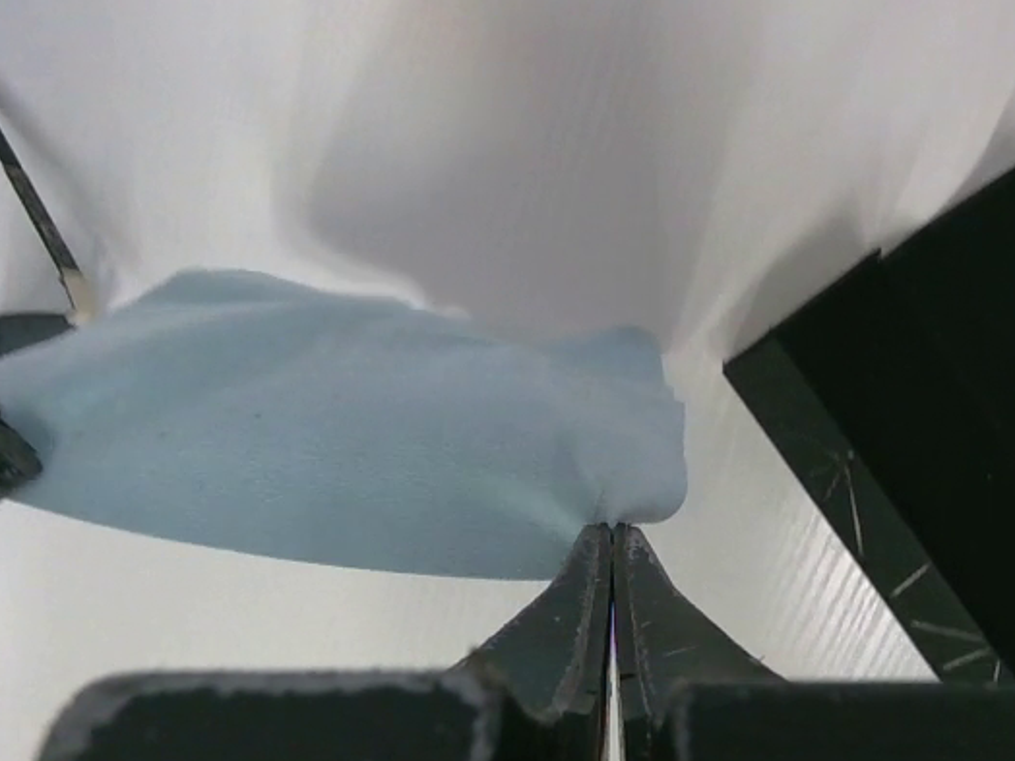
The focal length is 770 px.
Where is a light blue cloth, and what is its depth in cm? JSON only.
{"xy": [246, 411], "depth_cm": 15.8}
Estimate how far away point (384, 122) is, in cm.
25.2
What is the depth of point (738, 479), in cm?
25.0
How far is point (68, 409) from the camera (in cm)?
13.9
